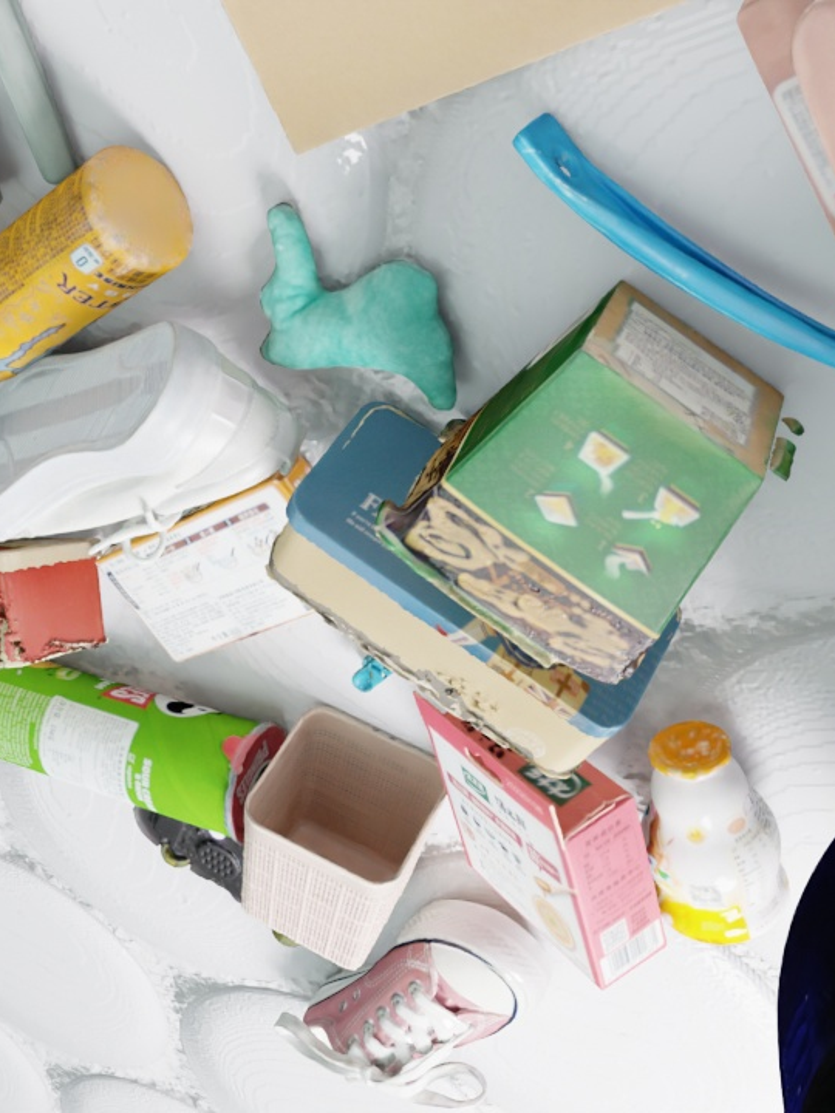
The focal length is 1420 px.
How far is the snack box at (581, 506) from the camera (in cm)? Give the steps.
Opposite edges: (706, 338), (489, 625)
Actual span parallel to the image plane: about 13.8 cm
Apparent span = sqrt((706 - 489)^2 + (625 - 338)^2) = 360 px
Distance from the camera = focal length * actual span / apparent span = 1420 * 13.8 / 360 = 54.4 cm
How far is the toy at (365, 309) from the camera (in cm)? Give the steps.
Opposite edges: (260, 291), (453, 345)
Actual span parallel to the image plane: about 8.5 cm
Apparent span = sqrt((453 - 260)^2 + (345 - 291)^2) = 200 px
Distance from the camera = focal length * actual span / apparent span = 1420 * 8.5 / 200 = 60.4 cm
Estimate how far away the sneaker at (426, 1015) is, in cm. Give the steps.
Opposite edges: (470, 901), (368, 1084)
Actual span parallel to the image plane: about 12.8 cm
Apparent span = sqrt((470 - 368)^2 + (1084 - 901)^2) = 210 px
Distance from the camera = focal length * actual span / apparent span = 1420 * 12.8 / 210 = 86.6 cm
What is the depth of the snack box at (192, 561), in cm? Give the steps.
Opposite edges: (99, 569), (309, 465)
Actual span parallel to the image plane: about 12.2 cm
Apparent span = sqrt((309 - 99)^2 + (569 - 465)^2) = 234 px
Distance from the camera = focal length * actual span / apparent span = 1420 * 12.2 / 234 = 74.0 cm
